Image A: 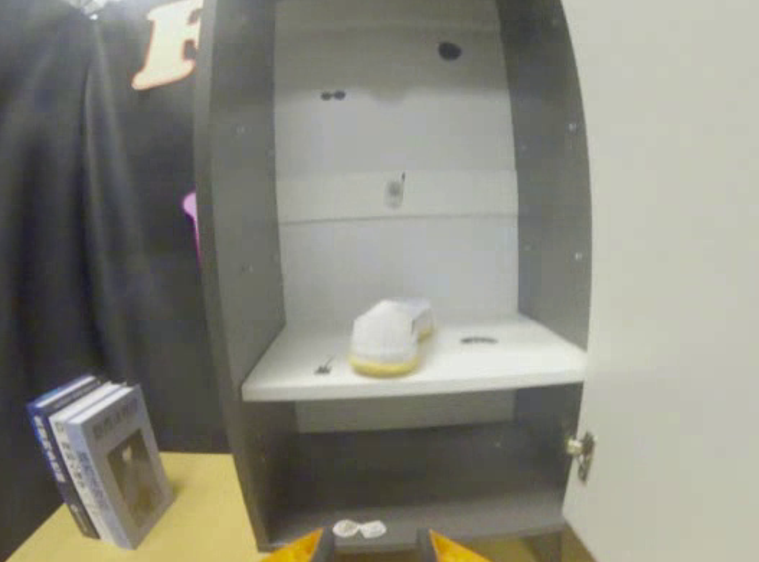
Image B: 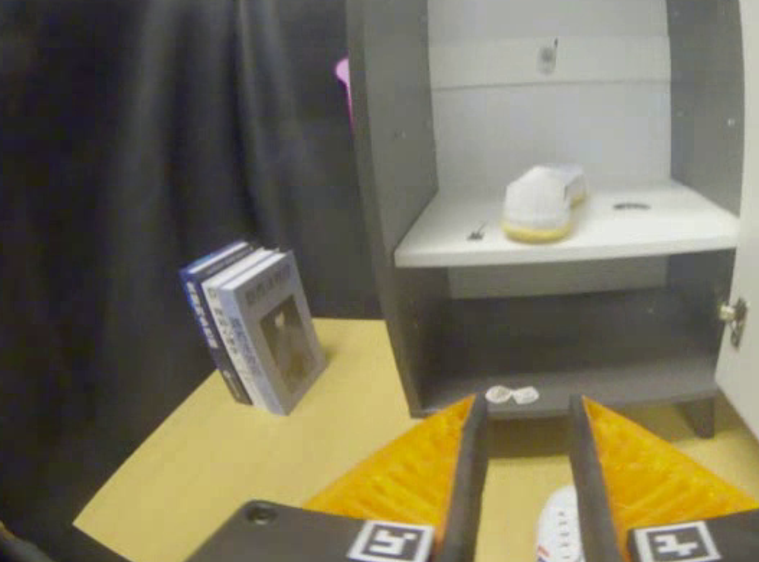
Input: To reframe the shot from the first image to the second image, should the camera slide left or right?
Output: left
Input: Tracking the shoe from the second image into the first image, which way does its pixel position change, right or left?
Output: left
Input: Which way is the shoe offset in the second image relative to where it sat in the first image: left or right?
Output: right
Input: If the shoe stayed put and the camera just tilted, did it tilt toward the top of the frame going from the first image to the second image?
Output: no
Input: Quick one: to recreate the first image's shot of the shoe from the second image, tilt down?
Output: no
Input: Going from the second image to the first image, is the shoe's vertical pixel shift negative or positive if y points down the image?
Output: positive
